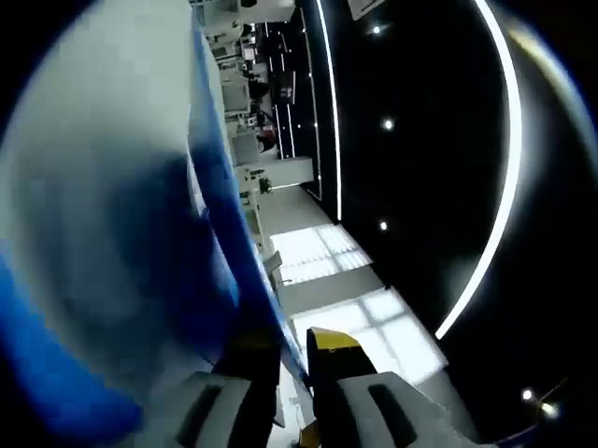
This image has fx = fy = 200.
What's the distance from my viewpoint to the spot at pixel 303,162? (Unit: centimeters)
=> 572 centimeters.
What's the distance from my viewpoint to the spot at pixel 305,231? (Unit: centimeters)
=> 484 centimeters.
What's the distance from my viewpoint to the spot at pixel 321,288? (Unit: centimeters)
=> 321 centimeters.
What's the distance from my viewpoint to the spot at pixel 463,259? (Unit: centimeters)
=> 169 centimeters.
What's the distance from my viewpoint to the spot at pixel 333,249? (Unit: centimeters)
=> 409 centimeters.
